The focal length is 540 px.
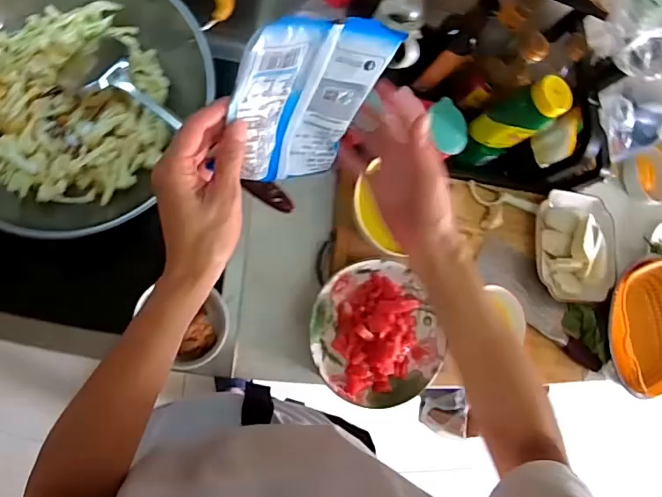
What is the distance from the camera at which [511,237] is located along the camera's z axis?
2.818 ft

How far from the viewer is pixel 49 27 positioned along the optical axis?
57.9 centimetres

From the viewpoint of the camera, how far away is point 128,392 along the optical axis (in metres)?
0.374

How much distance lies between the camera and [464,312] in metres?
0.467

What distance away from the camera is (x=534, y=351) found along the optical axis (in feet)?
2.795

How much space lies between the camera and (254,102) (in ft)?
1.247

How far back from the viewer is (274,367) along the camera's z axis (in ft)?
2.402

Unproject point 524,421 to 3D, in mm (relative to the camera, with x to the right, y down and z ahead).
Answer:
(173, 156, 443)

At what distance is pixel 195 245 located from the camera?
1.207 feet

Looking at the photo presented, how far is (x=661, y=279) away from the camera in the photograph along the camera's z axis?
3.013ft
